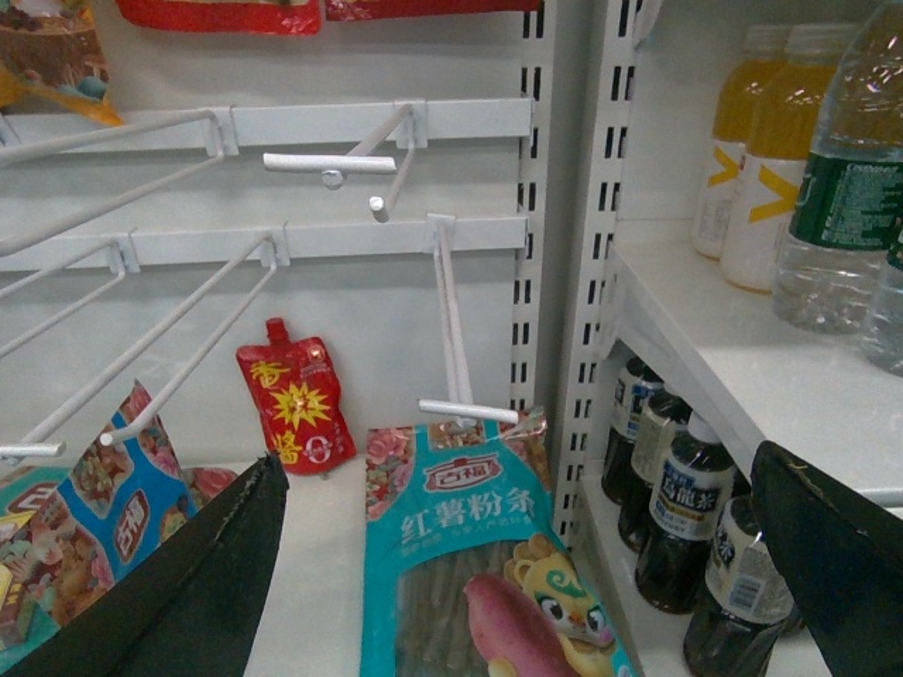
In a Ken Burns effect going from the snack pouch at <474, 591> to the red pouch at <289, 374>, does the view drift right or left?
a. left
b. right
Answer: a.
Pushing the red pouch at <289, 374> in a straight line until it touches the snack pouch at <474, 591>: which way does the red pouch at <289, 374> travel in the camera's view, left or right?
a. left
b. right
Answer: b.
